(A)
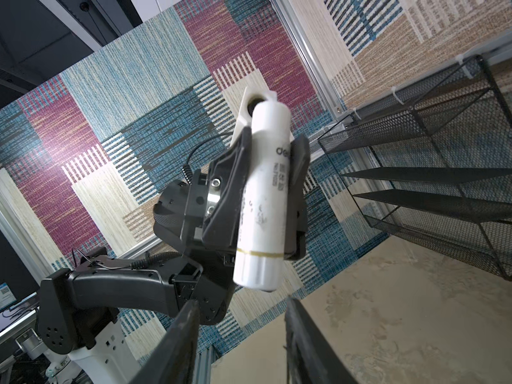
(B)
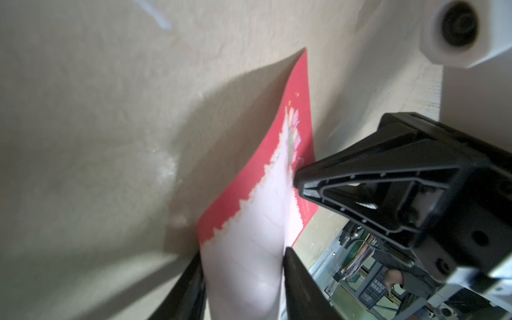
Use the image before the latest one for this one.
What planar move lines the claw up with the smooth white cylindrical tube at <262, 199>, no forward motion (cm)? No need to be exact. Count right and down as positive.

1, -3

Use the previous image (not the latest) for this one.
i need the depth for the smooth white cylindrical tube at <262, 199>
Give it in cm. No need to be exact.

11

